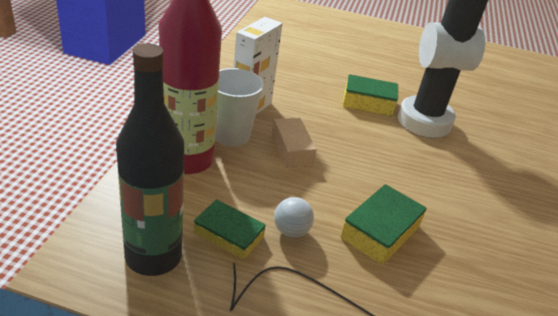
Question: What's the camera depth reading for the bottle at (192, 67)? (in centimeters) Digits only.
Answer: 73.2

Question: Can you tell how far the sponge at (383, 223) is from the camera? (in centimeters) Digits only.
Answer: 75.7

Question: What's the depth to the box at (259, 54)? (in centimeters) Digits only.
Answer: 91.7

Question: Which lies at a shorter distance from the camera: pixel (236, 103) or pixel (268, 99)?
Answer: pixel (236, 103)

